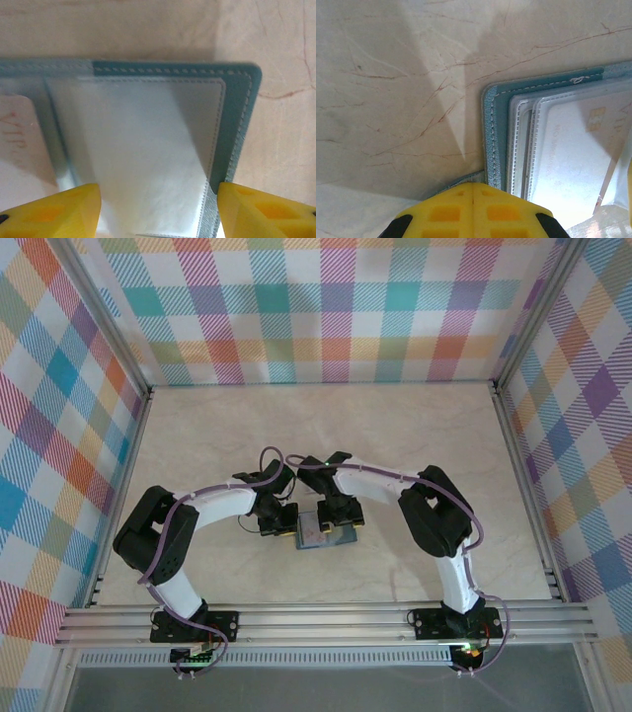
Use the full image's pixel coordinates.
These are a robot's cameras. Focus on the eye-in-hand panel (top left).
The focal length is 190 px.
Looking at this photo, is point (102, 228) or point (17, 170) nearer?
point (17, 170)

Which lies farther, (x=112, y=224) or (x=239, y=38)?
(x=112, y=224)

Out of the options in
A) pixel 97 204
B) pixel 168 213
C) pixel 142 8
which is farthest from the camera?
pixel 168 213

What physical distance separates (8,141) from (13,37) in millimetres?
42

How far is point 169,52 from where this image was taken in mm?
74

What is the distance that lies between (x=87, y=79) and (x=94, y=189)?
0.047 metres

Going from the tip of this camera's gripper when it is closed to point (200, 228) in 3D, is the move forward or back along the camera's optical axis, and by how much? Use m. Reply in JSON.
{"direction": "forward", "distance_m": 0.026}

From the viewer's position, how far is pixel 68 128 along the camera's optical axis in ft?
0.268

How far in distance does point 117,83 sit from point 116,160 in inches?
1.49

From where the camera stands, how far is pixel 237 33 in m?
0.073

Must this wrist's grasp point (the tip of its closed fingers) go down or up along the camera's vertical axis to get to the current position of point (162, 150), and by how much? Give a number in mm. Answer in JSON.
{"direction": "up", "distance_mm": 21}

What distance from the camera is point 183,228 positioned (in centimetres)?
11.9

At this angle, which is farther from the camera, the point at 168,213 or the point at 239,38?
the point at 168,213

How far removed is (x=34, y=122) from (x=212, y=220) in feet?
0.353

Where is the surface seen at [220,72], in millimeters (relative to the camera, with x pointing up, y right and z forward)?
(18, 25, 74)

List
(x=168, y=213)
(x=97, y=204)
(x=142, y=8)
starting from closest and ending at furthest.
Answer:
1. (x=142, y=8)
2. (x=97, y=204)
3. (x=168, y=213)

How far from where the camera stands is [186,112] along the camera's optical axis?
0.266ft

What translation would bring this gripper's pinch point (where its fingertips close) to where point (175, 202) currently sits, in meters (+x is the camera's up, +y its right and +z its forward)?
(-0.011, 0.010, 0.014)

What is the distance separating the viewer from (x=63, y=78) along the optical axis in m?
0.072

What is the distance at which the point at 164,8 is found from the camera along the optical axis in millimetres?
67

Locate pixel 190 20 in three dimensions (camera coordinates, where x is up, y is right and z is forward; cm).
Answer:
(3.6, 1.2, 6.9)

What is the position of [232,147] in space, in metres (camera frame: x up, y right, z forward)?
(-0.013, 0.036, 0.090)

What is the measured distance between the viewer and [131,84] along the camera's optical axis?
7.5 cm

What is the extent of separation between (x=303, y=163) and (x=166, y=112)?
3.56 inches

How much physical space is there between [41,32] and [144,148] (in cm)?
5.9

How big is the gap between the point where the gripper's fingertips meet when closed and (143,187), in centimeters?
1.1

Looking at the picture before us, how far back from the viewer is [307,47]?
0.078 meters
